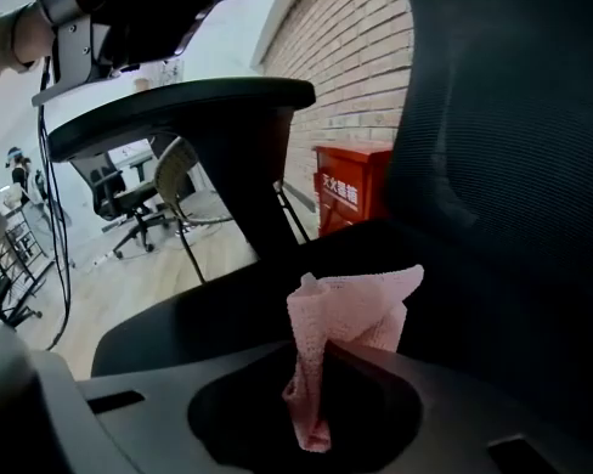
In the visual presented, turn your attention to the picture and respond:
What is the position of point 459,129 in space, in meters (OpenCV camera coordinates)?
(0.163, -0.113, 0.132)

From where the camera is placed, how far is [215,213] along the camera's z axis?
0.583 m

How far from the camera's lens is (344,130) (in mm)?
722

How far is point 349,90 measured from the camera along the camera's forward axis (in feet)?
1.997

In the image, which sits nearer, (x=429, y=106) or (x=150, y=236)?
(x=429, y=106)

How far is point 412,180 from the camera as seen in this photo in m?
0.205

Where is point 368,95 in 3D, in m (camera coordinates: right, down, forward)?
(0.241, -0.495, 0.523)

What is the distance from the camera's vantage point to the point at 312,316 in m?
0.095

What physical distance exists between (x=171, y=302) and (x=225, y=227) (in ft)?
4.127

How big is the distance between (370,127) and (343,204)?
324 mm

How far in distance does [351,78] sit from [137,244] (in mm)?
1897

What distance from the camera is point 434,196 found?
0.186 metres

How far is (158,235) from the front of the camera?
1.459 m

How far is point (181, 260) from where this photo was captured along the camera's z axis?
104.0 cm

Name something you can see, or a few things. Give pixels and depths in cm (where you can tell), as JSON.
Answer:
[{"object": "cloth", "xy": [343, 329]}, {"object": "seat", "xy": [221, 306], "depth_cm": 15.2}]

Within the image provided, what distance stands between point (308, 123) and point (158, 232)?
1.572 metres

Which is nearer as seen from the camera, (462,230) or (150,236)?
(462,230)

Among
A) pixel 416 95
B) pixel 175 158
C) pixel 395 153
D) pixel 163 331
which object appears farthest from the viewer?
pixel 175 158
